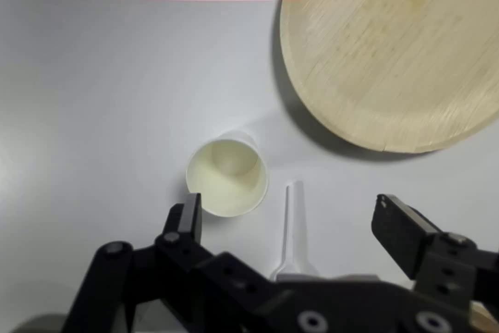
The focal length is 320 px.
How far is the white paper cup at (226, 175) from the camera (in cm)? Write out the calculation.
Physical size ≈ 9.0 cm
Edge pixels: (209, 141), (246, 213)
Size in pixels = sqrt((246 - 209)^2 + (213 - 141)^2) = 81 px
Distance from the camera = focal length * physical size / size in pixels = 320 * 9.0 / 81 = 35.6 cm
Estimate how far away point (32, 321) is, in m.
0.505
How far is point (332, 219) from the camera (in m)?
0.389
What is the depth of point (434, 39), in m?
0.313
